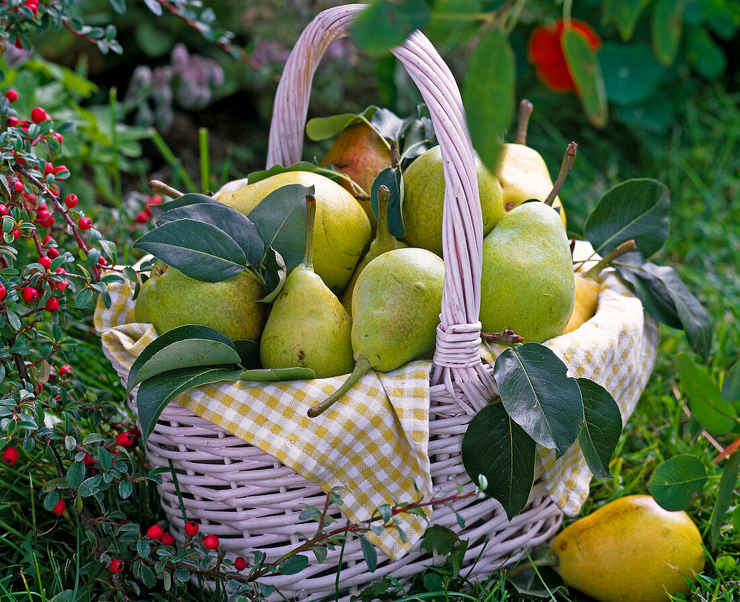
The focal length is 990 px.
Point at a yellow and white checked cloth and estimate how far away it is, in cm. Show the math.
Position in the image: (397, 411)
Endpoints: (121, 376), (636, 398)
Span in the image = √((636 − 121)² + (398 − 376)²) = 515 px
True span ≈ 34.5 cm
Depth = focal length × true span / span in the image = 990 × 34.5 / 515 = 66.3 cm
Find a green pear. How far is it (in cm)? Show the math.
Position in the image: (307, 320)
Endpoints: (307, 198), (316, 377)
Span in the image = √((316 − 307)² + (377 − 198)²) = 179 px
True span ≈ 12.6 cm
Depth = focal length × true span / span in the image = 990 × 12.6 / 179 = 69.7 cm
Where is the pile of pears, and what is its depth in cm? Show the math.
Position in the image: (383, 270)
Endpoints: (135, 311), (564, 233)
Span in the image = √((564 − 135)² + (311 − 233)²) = 436 px
True span ≈ 31.2 cm
Depth = focal length × true span / span in the image = 990 × 31.2 / 436 = 70.8 cm
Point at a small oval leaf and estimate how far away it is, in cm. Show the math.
Position in the image: (195, 249)
Endpoints: (142, 236), (245, 264)
Span in the image = √((245 − 142)² + (264 − 236)²) = 107 px
True span ≈ 7.5 cm
Depth = focal length × true span / span in the image = 990 × 7.5 / 107 = 69.4 cm
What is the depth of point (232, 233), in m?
0.722
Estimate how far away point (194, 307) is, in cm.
70.4
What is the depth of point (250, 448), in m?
0.657
